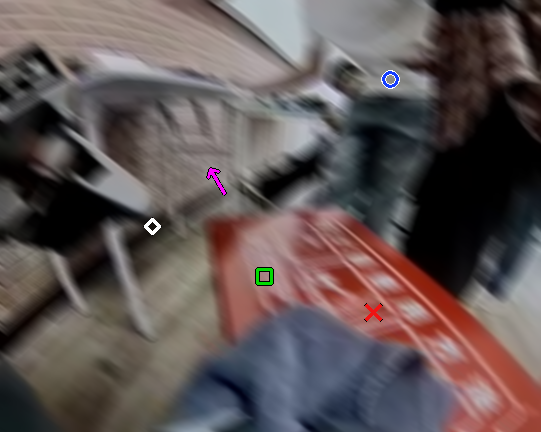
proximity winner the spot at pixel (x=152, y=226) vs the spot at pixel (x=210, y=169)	The spot at pixel (x=152, y=226)
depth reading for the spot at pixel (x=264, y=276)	207 millimeters
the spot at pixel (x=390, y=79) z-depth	808 millimeters
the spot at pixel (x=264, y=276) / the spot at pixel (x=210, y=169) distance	1942 millimeters
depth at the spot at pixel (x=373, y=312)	160 millimeters
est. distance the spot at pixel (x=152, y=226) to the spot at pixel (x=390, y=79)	1377 millimeters
